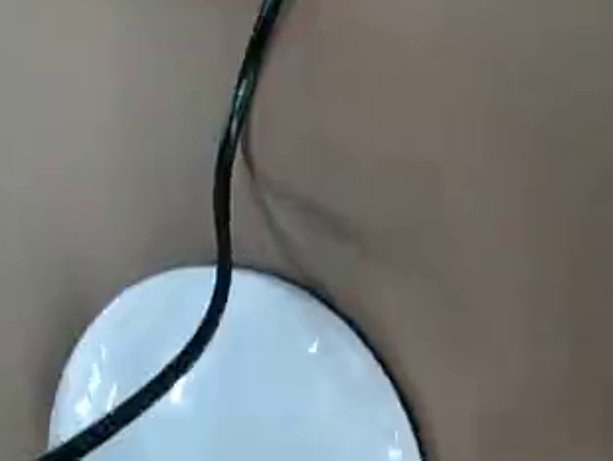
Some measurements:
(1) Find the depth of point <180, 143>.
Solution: 25.3 cm
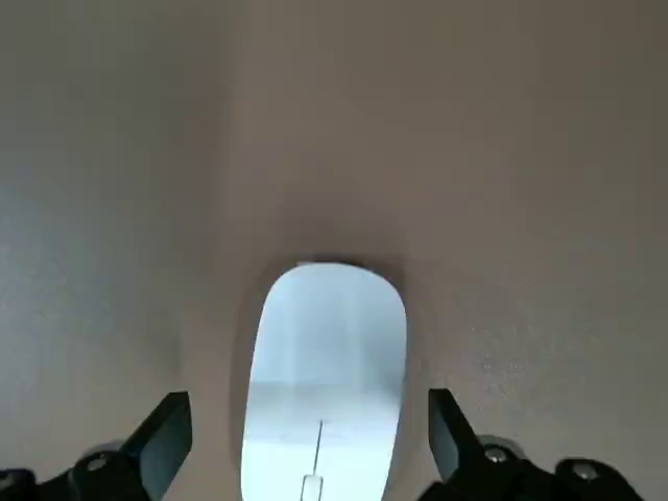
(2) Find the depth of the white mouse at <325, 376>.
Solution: 15.4 cm
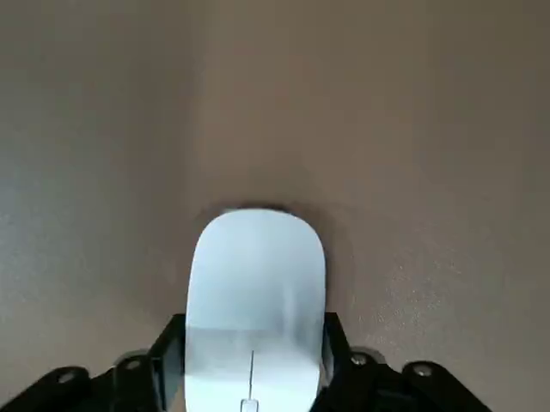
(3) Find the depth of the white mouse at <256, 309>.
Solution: 13.4 cm
